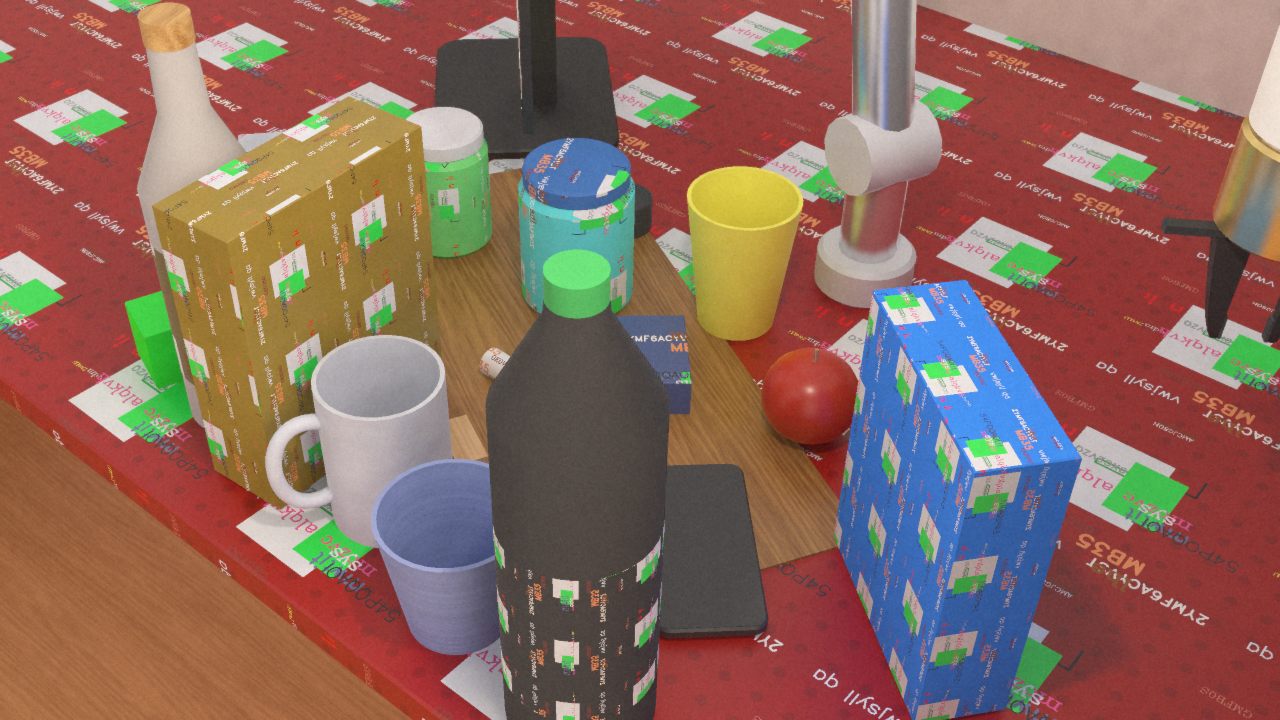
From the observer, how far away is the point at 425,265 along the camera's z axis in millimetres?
957

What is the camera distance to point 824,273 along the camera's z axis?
111.4 centimetres

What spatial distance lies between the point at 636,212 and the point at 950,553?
51.7 centimetres

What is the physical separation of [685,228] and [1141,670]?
0.530 meters

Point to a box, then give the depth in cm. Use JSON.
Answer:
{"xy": [949, 498], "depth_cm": 71.6}

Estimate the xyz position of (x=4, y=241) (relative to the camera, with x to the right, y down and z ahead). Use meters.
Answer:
(-0.524, -0.098, 1.161)

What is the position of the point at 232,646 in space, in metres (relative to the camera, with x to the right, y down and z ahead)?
(-0.512, 0.360, 1.767)

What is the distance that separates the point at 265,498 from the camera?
0.934 m

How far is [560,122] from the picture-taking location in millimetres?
1304

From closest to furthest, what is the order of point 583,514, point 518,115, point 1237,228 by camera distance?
point 583,514 < point 1237,228 < point 518,115

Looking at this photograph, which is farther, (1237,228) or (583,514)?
(1237,228)

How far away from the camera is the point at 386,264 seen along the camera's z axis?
92.1 cm

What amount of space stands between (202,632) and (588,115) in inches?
35.30

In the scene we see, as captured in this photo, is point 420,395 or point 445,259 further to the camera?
point 445,259

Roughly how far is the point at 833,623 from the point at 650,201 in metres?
0.436

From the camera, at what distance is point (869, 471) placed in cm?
83.5

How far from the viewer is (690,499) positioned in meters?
0.934

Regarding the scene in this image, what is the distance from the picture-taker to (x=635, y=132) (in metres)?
1.317

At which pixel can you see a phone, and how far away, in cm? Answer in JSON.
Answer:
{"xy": [710, 556], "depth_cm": 89.6}
